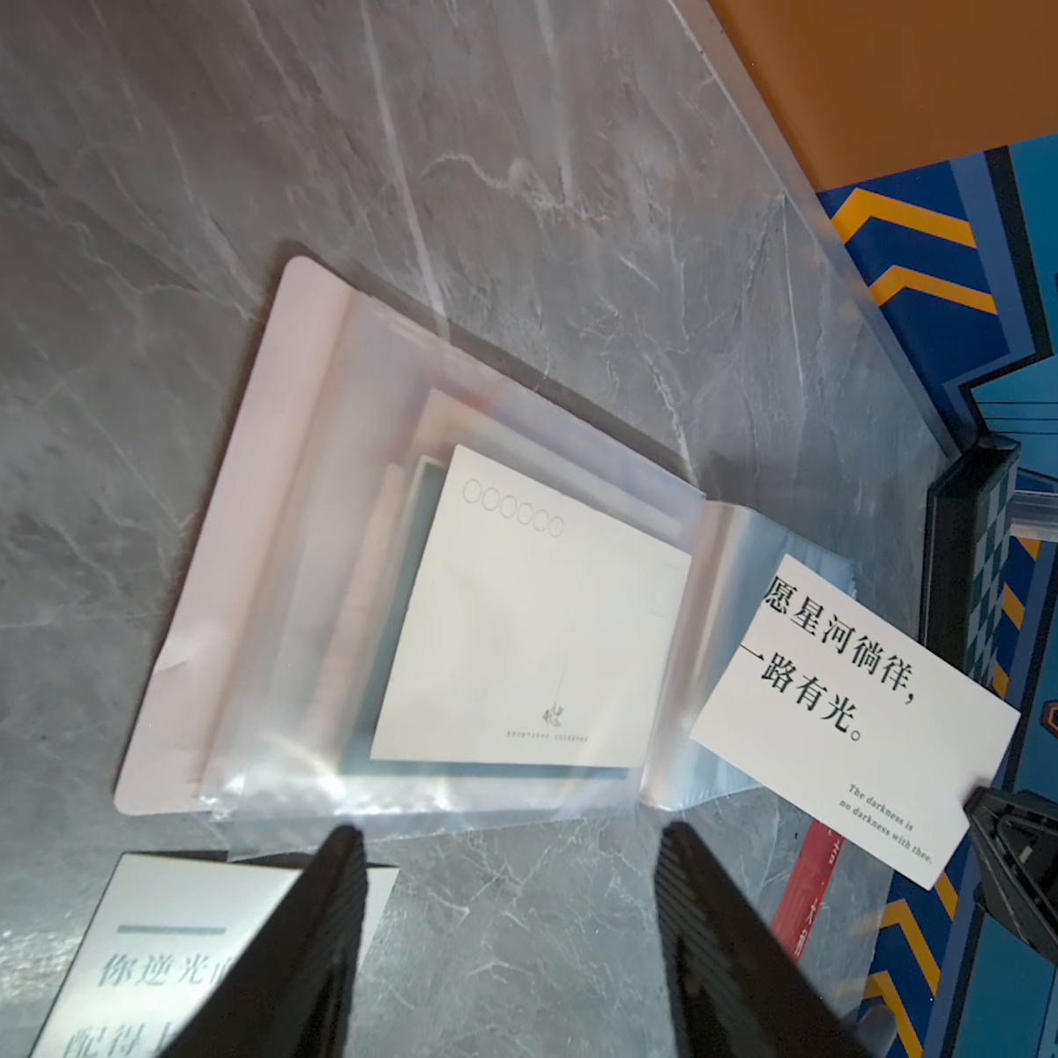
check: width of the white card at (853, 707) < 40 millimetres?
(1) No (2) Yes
(1) No

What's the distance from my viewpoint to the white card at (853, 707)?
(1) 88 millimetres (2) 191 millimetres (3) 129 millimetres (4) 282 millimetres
(4) 282 millimetres

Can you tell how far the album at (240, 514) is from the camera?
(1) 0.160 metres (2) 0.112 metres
(1) 0.160 metres

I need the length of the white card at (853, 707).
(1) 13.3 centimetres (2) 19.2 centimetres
(1) 13.3 centimetres

